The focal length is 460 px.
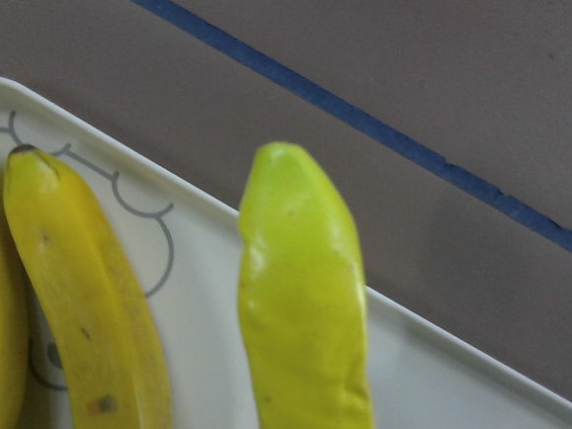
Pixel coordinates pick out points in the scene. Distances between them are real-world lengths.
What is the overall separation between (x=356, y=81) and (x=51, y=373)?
0.579 ft

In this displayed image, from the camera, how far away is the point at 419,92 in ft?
0.698

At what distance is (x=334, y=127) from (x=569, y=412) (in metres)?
0.161

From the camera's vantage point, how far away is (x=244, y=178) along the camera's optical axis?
20.0 cm

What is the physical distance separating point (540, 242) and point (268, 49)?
5.96 inches

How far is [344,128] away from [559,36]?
116 millimetres

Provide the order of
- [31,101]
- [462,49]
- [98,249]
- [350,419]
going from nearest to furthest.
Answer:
[350,419] < [98,249] < [31,101] < [462,49]

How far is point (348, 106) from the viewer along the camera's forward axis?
0.209m

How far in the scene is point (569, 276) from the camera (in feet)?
0.693

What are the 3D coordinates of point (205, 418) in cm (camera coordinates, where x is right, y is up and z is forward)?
(-3.3, -8.3, 18.5)

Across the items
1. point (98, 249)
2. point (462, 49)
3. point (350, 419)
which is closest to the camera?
point (350, 419)

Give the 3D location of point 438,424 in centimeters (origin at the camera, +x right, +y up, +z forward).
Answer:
(6.5, -8.9, 19.5)

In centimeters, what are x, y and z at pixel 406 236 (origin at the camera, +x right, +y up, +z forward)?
(5.3, -1.0, 20.5)

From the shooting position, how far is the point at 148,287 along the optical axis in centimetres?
18.8

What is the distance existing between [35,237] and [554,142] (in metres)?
0.223

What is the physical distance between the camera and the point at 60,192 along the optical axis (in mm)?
159

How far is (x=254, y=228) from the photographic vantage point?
0.466ft

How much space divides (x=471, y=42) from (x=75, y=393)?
220mm

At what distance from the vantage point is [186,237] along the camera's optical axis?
0.193m

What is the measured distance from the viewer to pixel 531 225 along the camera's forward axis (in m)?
0.212

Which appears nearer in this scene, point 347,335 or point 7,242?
point 347,335

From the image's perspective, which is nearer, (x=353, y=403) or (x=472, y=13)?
(x=353, y=403)

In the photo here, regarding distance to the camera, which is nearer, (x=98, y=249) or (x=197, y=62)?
(x=98, y=249)
